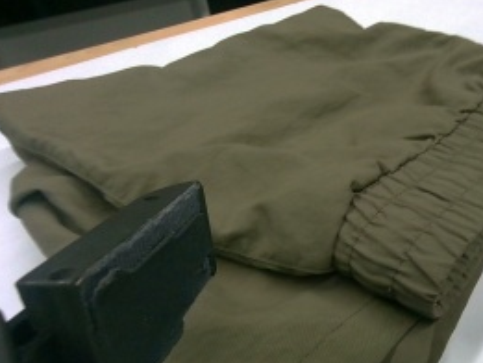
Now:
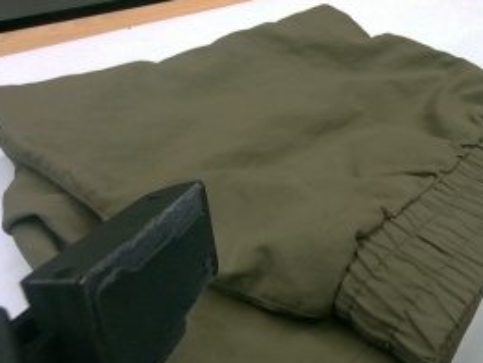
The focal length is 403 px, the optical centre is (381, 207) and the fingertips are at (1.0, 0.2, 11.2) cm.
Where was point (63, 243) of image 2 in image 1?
[65, 216]
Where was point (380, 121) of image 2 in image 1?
[378, 100]
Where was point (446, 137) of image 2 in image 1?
[444, 105]
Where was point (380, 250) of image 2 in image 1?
[377, 200]
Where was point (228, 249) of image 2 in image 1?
[226, 215]
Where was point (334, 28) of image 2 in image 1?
[328, 23]
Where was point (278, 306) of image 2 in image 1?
[278, 264]
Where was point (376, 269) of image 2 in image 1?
[374, 217]
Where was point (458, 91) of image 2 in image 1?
[453, 65]
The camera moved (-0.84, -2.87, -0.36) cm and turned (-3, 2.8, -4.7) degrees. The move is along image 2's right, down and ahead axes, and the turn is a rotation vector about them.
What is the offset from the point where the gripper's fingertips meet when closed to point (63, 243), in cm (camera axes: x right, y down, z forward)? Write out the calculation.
Match in image 1: (65, 216)
Lens distortion: small
With the camera's turn undone = (65, 216) rotated by (3, -2.8, 4.7) degrees = (32, 167)
Parallax in y = 167 - 243 = -76 px
Pixels from centre = 167 - 207 = -40 px
Depth = (focal length * move down - pixels from centre * move ahead) / parallax = (403 * (-2.87) - (-40) * (-0.36)) / (-76) = (-1156.61 - 14.4) / (-76) = -1171.01 / (-76) = 15.4 cm
Right of the camera ~ -12.3 cm
Down from the camera ~ 1.4 cm
From the fingertips = (right, down, depth) - fingertips = (-12.3, 1.4, 15.4) - (1.0, 0.2, 11.2) = (-13.3, 1.2, 4.2) cm
If I closed now, would that point be between the fingertips? no
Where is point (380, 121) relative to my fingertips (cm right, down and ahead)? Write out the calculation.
Match in image 1: (378, 100)
Lens distortion: small
With the camera's turn undone = (378, 100) rotated by (3, -2.8, 4.7) degrees = (368, 76)
Parallax in y = 76 - 121 = -45 px
Pixels from centre = 76 - 207 = -131 px
Depth = (focal length * move down - pixels from centre * move ahead) / parallax = (403 * (-2.87) - (-131) * (-0.36)) / (-45) = (-1156.61 - 47.16) / (-45) = -1203.77 / (-45) = 26.8 cm
Right of the camera = (x - centre x) * depth / focal length = (380 - 381) * 26.8 / 403 = -0.1 cm
Down from the camera = (y - centre y) * depth / focal length = (121 - 207) * 26.8 / 403 = -5.7 cm
From the fingertips = (right, down, depth) - fingertips = (-0.1, -5.7, 26.8) - (1.0, 0.2, 11.2) = (-1.1, -5.9, 15.6) cm
If I closed now, would that point be between the fingertips? no
